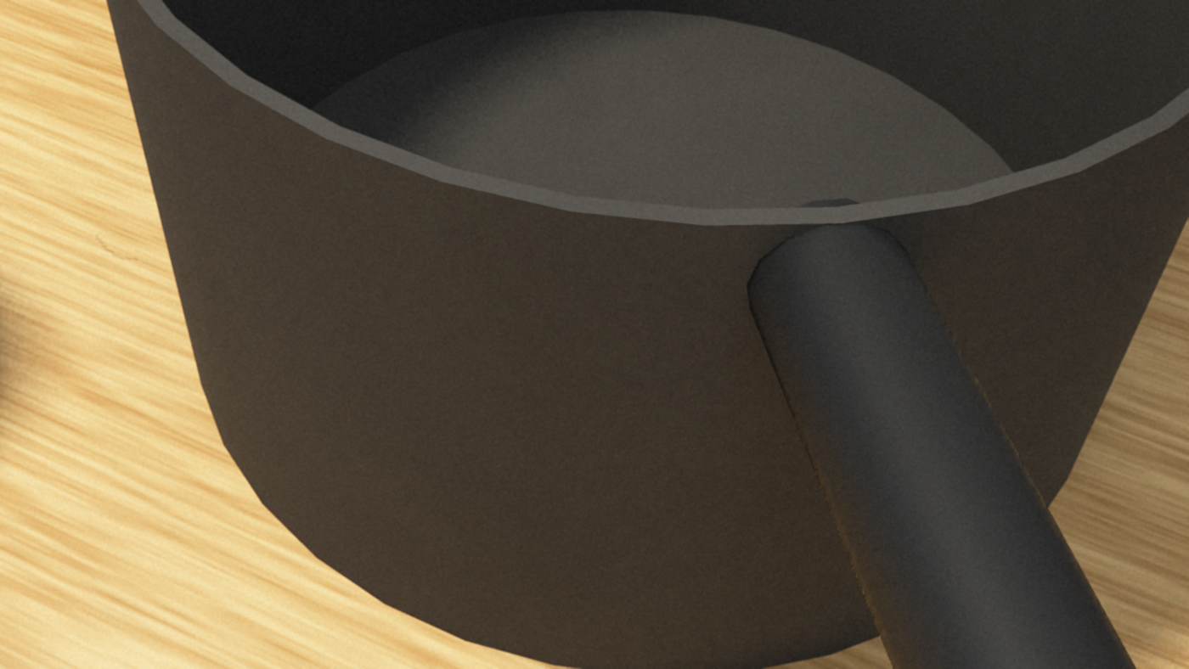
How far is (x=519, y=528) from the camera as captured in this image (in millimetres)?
270

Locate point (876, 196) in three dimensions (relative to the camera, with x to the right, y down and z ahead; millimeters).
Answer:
(65, -32, 381)

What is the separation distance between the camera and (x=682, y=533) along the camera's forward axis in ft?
0.868

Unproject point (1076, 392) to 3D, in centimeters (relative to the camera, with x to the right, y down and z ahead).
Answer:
(8.1, 1.0, 28.1)

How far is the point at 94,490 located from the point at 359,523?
0.208ft

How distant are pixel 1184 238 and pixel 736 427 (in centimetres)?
18.2

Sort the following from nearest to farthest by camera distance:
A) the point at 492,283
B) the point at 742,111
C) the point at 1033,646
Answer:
the point at 1033,646, the point at 492,283, the point at 742,111

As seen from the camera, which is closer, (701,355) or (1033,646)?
(1033,646)

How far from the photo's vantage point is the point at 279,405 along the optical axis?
282 mm

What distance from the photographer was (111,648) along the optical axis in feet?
0.978

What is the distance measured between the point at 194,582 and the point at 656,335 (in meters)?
0.123

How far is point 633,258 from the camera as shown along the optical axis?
21.8 cm

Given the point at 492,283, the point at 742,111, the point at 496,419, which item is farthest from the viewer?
the point at 742,111

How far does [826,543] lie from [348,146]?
106mm

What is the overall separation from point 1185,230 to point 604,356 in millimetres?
203

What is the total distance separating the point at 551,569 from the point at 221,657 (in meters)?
0.066

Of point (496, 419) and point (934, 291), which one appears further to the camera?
point (496, 419)

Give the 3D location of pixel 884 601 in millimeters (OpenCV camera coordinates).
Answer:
(30, 28, 173)

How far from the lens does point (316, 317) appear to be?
0.253 m

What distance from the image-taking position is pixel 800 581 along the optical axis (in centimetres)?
28.0

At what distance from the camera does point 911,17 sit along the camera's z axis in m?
0.397

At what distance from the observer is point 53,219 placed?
1.216 ft

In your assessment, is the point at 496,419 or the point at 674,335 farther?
the point at 496,419
